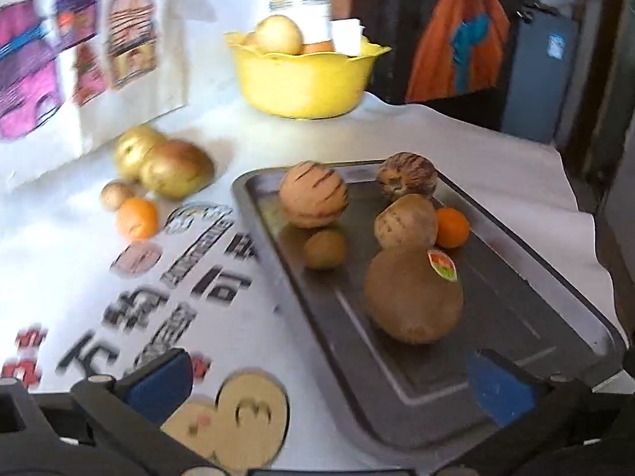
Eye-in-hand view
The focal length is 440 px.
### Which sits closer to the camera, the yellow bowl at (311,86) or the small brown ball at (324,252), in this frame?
For the yellow bowl at (311,86) versus the small brown ball at (324,252), closer to the camera is the small brown ball.

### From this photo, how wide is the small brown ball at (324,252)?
The span of the small brown ball at (324,252) from edge to edge is 0.029 m.

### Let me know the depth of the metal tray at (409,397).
The photo places the metal tray at (409,397) at a depth of 0.215 m.

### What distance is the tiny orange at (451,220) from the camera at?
The tiny orange at (451,220) sits 0.324 m from the camera.

